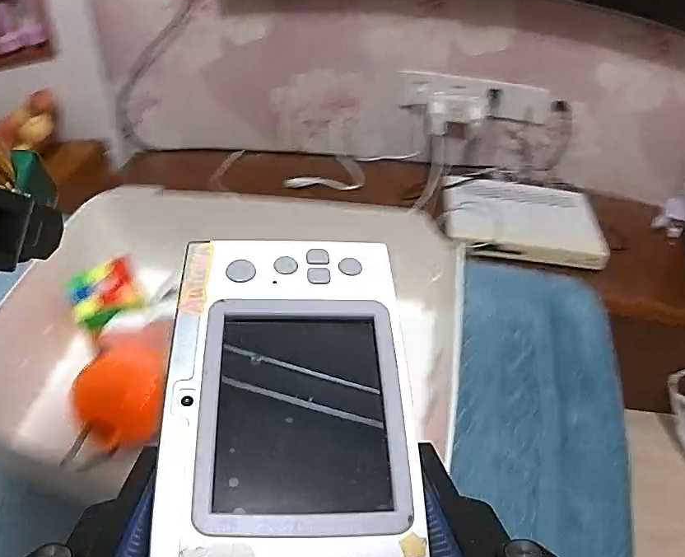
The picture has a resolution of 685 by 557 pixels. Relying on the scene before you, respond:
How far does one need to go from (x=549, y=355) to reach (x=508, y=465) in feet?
0.356

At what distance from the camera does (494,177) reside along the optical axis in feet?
3.770

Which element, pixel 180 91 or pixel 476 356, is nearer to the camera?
pixel 476 356

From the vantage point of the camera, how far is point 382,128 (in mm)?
1187

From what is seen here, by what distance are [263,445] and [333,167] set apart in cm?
114.2

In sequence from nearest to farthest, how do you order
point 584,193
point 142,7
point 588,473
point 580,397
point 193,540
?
point 193,540 < point 588,473 < point 580,397 < point 142,7 < point 584,193

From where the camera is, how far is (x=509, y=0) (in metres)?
0.925

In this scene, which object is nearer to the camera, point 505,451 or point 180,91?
point 505,451

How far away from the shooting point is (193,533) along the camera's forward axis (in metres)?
0.087

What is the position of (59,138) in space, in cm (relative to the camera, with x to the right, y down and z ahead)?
(-75.2, -39.6, 118.8)

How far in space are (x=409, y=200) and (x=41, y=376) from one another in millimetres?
867

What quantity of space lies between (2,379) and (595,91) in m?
1.201

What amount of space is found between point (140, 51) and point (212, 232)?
978 mm

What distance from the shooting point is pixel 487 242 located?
3.038 feet

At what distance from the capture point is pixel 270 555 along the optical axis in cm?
8.6

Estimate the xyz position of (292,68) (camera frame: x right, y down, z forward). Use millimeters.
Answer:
(-107, -494, 1120)

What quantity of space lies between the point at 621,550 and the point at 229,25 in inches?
46.87

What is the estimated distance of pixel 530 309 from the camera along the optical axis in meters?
0.422

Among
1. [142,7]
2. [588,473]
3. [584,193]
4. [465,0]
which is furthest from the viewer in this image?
[584,193]

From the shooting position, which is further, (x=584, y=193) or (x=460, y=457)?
(x=584, y=193)

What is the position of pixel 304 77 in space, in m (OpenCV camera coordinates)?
(-0.081, -0.475, 1.130)

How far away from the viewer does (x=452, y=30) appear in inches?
39.23

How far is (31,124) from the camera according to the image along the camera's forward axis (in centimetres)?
101.6
